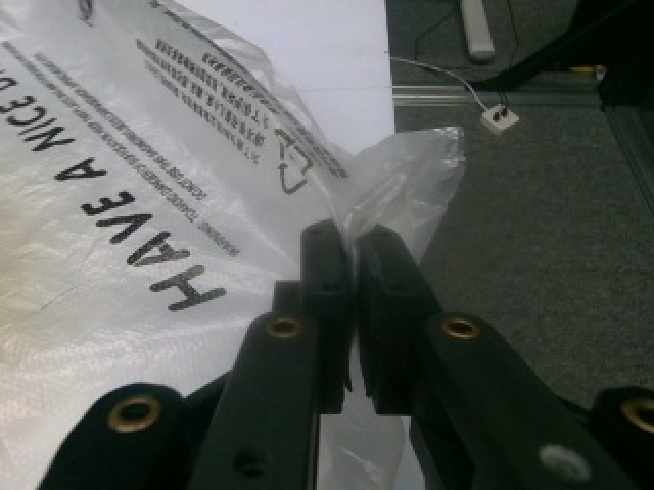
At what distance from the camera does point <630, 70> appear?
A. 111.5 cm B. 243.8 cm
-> A. 111.5 cm
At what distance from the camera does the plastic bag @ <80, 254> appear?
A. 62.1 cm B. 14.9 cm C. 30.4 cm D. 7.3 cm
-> B. 14.9 cm
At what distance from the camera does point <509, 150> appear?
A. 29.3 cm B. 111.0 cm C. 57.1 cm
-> B. 111.0 cm
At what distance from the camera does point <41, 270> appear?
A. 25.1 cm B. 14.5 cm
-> B. 14.5 cm
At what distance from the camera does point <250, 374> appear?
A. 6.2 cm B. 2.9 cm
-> A. 6.2 cm
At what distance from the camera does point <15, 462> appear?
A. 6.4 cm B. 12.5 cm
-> B. 12.5 cm
